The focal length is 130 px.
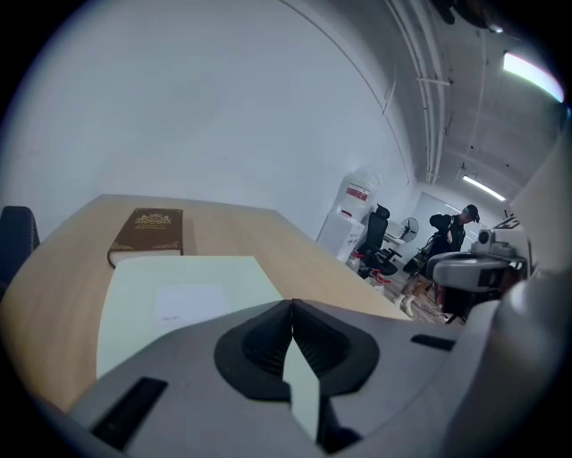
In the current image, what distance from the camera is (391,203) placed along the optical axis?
89.71 inches

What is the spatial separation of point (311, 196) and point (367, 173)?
21.60 inches

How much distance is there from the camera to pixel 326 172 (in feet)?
3.309

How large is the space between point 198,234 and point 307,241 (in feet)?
1.421

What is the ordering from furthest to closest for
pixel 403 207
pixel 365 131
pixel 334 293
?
pixel 403 207 > pixel 365 131 > pixel 334 293

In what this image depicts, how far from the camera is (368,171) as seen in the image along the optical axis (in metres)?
1.016

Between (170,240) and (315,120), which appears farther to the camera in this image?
(315,120)

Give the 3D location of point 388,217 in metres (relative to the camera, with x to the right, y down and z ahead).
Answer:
(1.535, -0.210, 1.787)

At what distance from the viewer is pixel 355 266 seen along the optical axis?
1.420 meters

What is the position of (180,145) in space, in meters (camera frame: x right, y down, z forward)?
(-0.480, -0.386, 0.448)

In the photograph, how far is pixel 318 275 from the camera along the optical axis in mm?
398

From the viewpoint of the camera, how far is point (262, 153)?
2.236 ft

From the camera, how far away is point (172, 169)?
1.555 ft

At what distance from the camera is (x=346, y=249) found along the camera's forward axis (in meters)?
1.239

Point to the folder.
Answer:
(179, 287)

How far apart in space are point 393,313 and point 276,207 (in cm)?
83.5

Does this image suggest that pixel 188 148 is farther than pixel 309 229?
No

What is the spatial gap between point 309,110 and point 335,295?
0.998 metres
